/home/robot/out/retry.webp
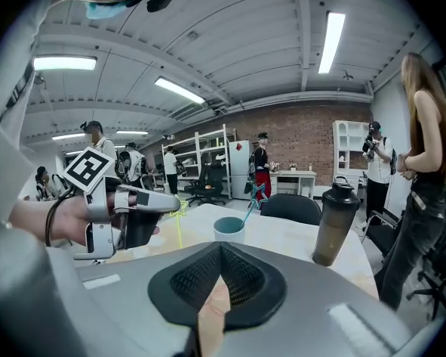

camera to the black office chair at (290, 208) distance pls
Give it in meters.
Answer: 0.737 metres
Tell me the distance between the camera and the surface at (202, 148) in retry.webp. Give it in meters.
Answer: 3.851 metres
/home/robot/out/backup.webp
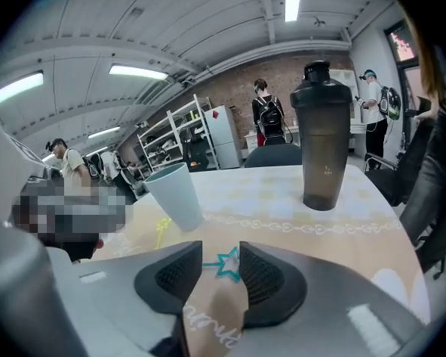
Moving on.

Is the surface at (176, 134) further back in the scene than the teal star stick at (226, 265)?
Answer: yes
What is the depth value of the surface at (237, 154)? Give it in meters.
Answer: 2.749 metres
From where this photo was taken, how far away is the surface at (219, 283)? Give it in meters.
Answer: 0.114 metres
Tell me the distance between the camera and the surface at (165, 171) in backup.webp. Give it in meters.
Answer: 0.218 metres
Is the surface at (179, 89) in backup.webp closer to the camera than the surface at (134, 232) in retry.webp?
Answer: no
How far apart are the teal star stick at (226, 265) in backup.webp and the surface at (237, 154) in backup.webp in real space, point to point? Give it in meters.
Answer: 2.731 metres
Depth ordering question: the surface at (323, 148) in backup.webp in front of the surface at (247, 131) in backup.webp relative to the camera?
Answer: yes
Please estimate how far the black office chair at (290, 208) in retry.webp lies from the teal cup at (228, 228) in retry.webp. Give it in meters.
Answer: 0.649 metres
